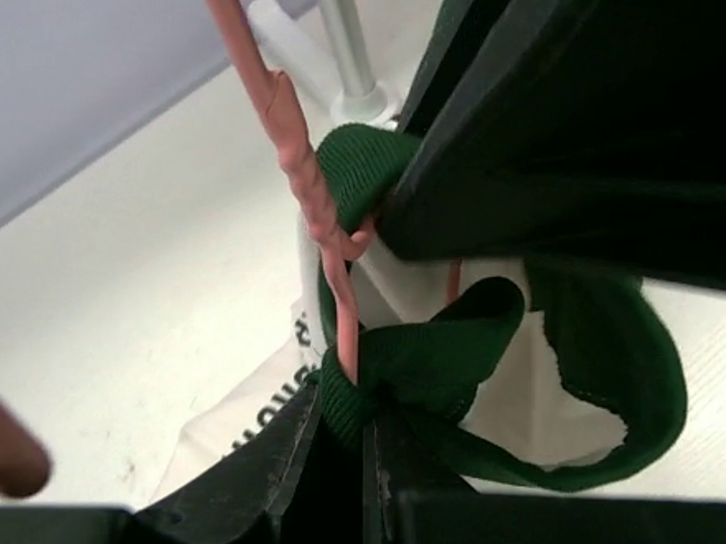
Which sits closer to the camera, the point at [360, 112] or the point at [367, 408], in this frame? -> The point at [367, 408].
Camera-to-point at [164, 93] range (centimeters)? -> Approximately 62.3 cm.
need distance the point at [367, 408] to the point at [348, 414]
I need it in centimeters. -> Approximately 0.4 cm.
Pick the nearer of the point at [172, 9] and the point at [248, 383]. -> The point at [248, 383].
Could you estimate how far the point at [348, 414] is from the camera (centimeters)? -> Approximately 11.9 cm.
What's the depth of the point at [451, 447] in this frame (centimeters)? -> Approximately 15.5 cm.
